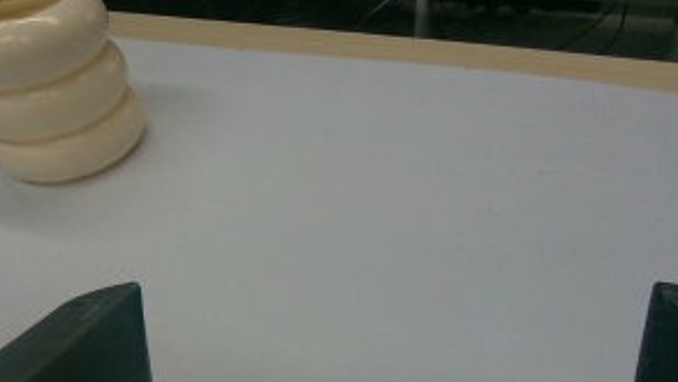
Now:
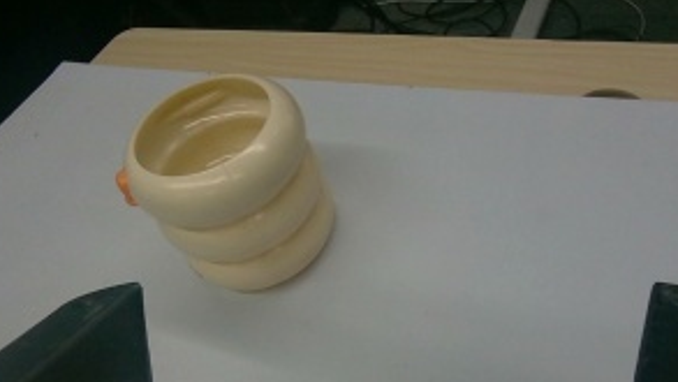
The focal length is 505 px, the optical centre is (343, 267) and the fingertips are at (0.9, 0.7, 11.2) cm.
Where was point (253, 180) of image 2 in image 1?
[43, 47]
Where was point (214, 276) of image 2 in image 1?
[8, 163]
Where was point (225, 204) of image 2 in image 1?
[13, 66]
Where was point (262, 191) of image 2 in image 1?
[54, 61]
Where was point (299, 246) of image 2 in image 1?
[99, 140]
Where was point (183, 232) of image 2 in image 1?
out of view
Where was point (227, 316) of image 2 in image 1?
[20, 205]
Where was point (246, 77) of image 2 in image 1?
out of view
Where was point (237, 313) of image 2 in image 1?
[31, 204]
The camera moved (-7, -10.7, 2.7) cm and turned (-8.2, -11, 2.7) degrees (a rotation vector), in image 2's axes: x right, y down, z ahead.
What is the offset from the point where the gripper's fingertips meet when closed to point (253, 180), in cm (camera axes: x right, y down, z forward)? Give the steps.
Match in image 1: (43, 47)
Lens distortion: small
Without the rotation = (43, 47) rotated by (8.2, 11, -2.7) degrees = (135, -7)
Parallax in y = -7 - 180 = -187 px
Pixels from centre = -7 - 267 = -274 px
Depth = (focal length * move down - pixels from centre * move ahead) / parallax = (505 * (-10.7) - (-274) * 2.7) / (-187) = (-5403.5 - (-739.8)) / (-187) = -4663.7 / (-187) = 24.9 cm
Right of the camera = (x - centre x) * depth / focal length = (253 - 343) * 24.9 / 505 = -4.4 cm
Down from the camera = (y - centre y) * depth / focal length = (180 - 267) * 24.9 / 505 = -4.3 cm
From the fingertips = (right, down, depth) - fingertips = (-4.4, -4.3, 24.9) - (0.9, 0.7, 11.2) = (-5.3, -5.0, 13.7) cm
If I closed now, would that point be between the fingertips? no
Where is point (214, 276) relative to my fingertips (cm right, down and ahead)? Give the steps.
Match in image 1: (8, 163)
Lens distortion: small
Without the rotation = (8, 163) rotated by (8.2, 11, -2.7) degrees = (119, 112)
Parallax in y = 112 - 276 = -164 px
Pixels from centre = 112 - 267 = -155 px
Depth = (focal length * move down - pixels from centre * move ahead) / parallax = (505 * (-10.7) - (-155) * 2.7) / (-164) = (-5403.5 - (-418.5)) / (-164) = -4985 / (-164) = 30.4 cm
Right of the camera = (x - centre x) * depth / focal length = (214 - 343) * 30.4 / 505 = -7.8 cm
Down from the camera = (y - centre y) * depth / focal length = (276 - 267) * 30.4 / 505 = 0.5 cm
From the fingertips = (right, down, depth) - fingertips = (-7.8, 0.5, 30.4) - (0.9, 0.7, 11.2) = (-8.7, -0.2, 19.2) cm
If I closed now, would that point be between the fingertips? no
